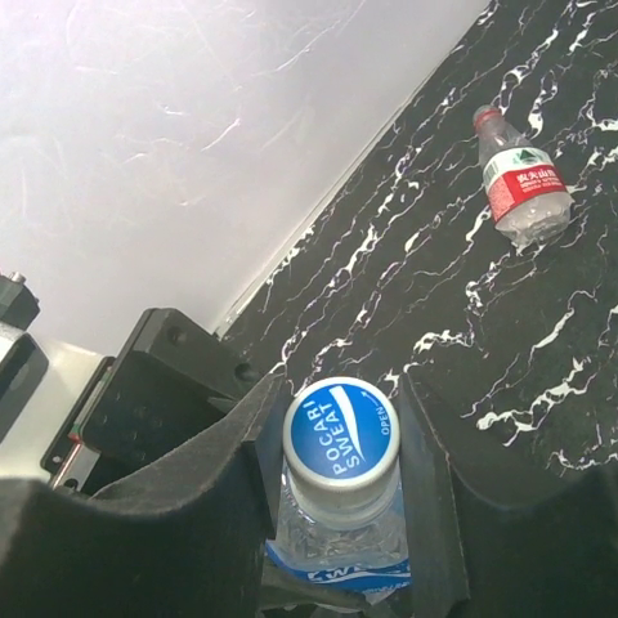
<question>With a depth crop keeping only points closer than some threshold, which of the blue cap at (340, 434) or the red-labelled bottle at (529, 198) could be kept while the other is removed? Return JSON.</question>
<answer>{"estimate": "the blue cap"}</answer>
<question>From the camera's view, which way should the gripper move to get away from the red-labelled bottle at (529, 198): left or right? Return JSON.</question>
<answer>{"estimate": "left"}</answer>
<question>Sorting by position in the frame with the lowest in the image listed first, which of the blue cap at (340, 434) or the red-labelled bottle at (529, 198) comes first? Return JSON.</question>
<answer>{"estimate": "the blue cap"}</answer>
<question>After a horizontal flip of the image, would the blue cap at (340, 434) sit on the left side of the red-labelled bottle at (529, 198)? Return JSON.</question>
<answer>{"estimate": "no"}</answer>
<question>Suppose a sound pulse were emitted from the camera. Which would it hit sooner, the red-labelled bottle at (529, 198) or the blue cap at (340, 434)? Return JSON.</question>
<answer>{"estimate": "the blue cap"}</answer>
